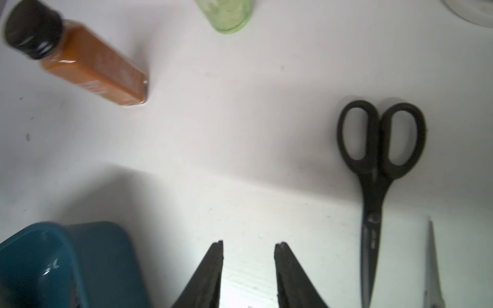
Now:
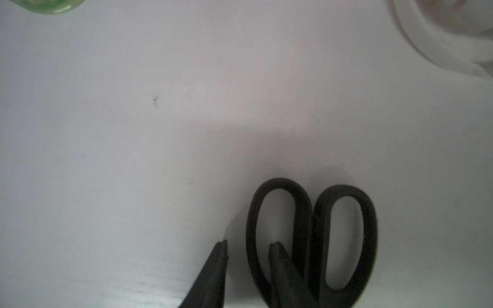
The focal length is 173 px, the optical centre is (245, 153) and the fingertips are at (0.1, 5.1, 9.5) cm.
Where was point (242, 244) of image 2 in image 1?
[334, 140]
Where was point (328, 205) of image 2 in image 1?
[389, 114]
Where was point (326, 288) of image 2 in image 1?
[389, 163]
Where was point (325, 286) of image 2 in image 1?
[389, 161]
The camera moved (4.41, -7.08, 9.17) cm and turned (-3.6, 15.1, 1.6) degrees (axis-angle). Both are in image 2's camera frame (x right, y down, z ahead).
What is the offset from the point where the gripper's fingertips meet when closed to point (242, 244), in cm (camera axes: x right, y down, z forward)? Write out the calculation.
Same point in image 1: (334, 140)
Lens distortion: small
With the camera's turn undone = (334, 140) rotated by (3.6, -15.1, -1.6) degrees = (282, 129)
Parallax in y = 129 - 244 = -115 px
Pixels from centre = 129 - 153 = -24 px
Depth = (focal length * move down - pixels from centre * move ahead) / parallax = (173 * (-7.08) - (-24) * 9.17) / (-115) = (-1224.84 - (-220.08)) / (-115) = -1004.76 / (-115) = 8.7 cm
Right of the camera ~ -0.1 cm
Down from the camera ~ 4.3 cm
Offset = (right, down, depth) - fingertips = (-0.1, 4.3, 8.7) - (0.1, 5.1, 9.5) = (-0.2, -0.8, -0.8) cm
Between the fingers? maybe
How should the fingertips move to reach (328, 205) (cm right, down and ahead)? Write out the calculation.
Same point in image 1: (389, 114)
Lens distortion: small, but non-square pixels can throw off triangulation
Depth by eye ~ 8.9 cm
Right of the camera ~ 4.3 cm
Down from the camera ~ 2.5 cm
Offset = (right, down, depth) - fingertips = (4.3, 2.5, 8.9) - (0.1, 5.1, 9.5) = (4.2, -2.6, -0.6) cm
Between the fingers? no
